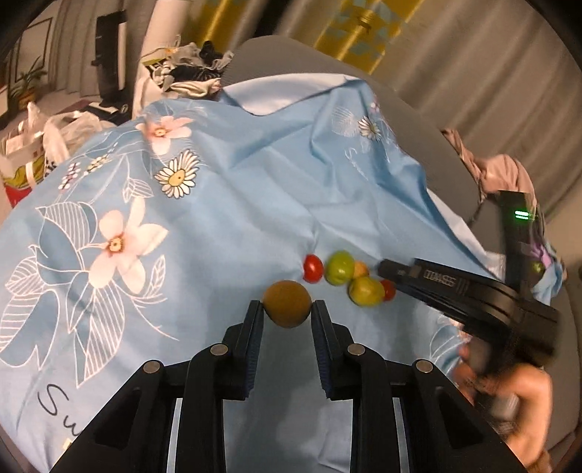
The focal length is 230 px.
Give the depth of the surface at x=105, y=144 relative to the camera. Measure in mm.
approx. 210 millimeters

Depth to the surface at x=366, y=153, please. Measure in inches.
approx. 18.6 inches

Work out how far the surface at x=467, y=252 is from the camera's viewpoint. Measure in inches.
approx. 19.5 inches

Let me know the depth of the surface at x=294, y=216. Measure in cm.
approx. 24.9 centimeters

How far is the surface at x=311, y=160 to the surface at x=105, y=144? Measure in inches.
approx. 13.1 inches

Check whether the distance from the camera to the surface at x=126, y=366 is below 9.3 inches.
yes

